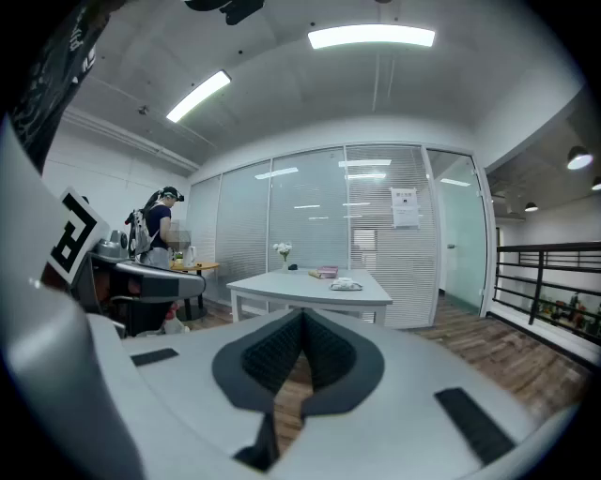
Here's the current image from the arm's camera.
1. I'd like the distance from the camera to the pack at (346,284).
~79.9 centimetres
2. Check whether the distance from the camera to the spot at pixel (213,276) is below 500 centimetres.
yes
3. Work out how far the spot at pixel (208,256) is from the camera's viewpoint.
~235.1 centimetres
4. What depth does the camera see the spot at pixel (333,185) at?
~173.5 centimetres
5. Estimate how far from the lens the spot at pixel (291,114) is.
~203.7 centimetres
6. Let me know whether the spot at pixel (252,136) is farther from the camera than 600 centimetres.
no
